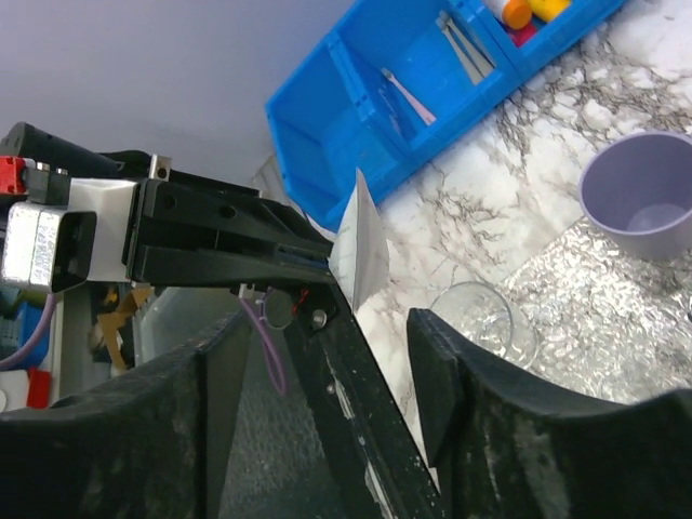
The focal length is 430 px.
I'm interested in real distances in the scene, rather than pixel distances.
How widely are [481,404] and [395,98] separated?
0.613m

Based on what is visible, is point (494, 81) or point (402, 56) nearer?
point (494, 81)

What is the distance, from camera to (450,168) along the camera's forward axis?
54.1 cm

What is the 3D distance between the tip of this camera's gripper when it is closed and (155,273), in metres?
0.137

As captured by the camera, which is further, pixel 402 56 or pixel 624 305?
pixel 402 56

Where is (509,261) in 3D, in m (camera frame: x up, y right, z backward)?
(0.000, 0.173, -0.455)

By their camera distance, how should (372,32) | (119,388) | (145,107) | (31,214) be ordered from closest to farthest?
(119,388) → (31,214) → (372,32) → (145,107)

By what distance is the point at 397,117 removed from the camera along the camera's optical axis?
59.1 centimetres

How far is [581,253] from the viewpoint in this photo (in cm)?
40.9

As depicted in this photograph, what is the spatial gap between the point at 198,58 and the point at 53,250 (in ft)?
1.844

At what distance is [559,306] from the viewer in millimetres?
409

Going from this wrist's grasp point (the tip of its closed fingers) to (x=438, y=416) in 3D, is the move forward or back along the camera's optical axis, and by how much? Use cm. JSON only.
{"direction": "back", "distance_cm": 5.0}

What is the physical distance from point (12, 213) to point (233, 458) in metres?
0.579

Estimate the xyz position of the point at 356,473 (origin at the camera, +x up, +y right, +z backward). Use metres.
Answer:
(-0.254, 0.010, -0.509)

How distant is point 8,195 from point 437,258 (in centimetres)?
41.9

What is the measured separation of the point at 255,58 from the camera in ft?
2.262

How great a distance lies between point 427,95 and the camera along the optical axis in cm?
59.6

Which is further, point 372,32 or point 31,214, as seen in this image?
point 372,32

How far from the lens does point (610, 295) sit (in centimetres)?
38.2

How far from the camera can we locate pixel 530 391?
0.241 feet

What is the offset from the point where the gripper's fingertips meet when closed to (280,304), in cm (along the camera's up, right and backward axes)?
(-5.1, -10.3, -54.4)

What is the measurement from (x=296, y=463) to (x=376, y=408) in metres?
0.155

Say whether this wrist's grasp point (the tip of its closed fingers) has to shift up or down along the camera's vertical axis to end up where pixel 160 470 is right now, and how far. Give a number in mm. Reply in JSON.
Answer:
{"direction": "down", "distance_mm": 18}

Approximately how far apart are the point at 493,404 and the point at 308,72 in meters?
0.659

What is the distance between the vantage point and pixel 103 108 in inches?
26.14

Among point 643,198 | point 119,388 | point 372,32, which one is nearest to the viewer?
point 119,388

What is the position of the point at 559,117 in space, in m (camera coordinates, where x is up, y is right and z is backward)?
(0.158, 0.231, -0.461)
